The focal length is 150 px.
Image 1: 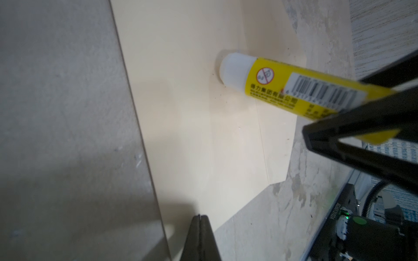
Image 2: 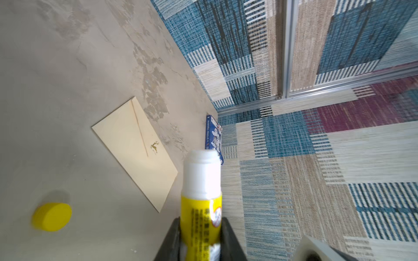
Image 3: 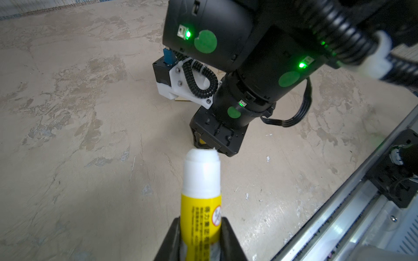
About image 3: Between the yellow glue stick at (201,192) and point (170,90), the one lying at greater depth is point (170,90).
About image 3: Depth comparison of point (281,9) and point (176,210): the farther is point (176,210).
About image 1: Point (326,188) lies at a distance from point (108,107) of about 321 millimeters.
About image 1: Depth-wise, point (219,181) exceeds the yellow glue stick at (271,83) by 27 millimeters.
